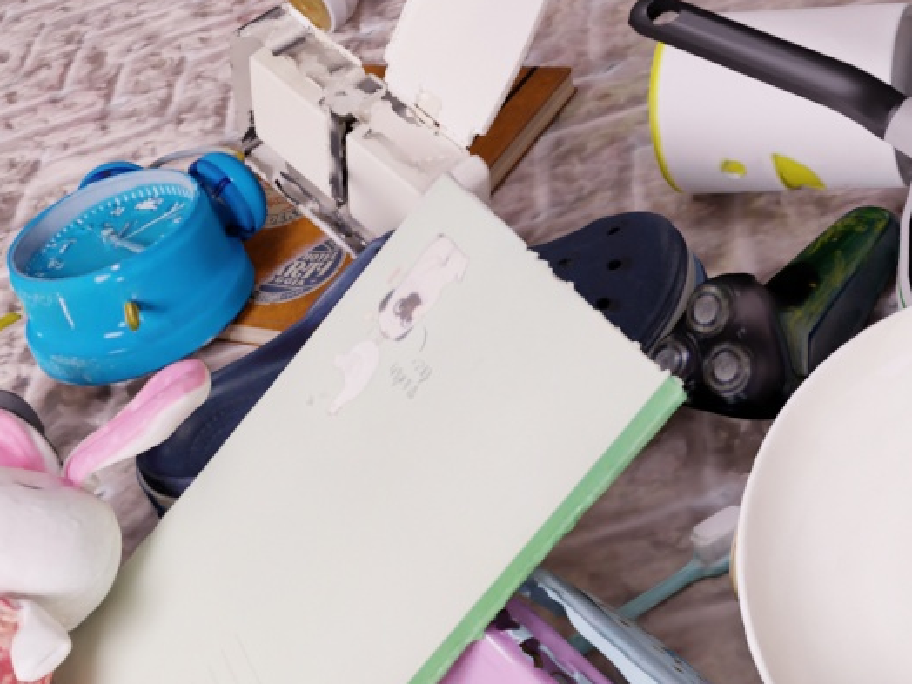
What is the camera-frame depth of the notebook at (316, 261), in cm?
84.1
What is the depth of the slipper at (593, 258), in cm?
65.1
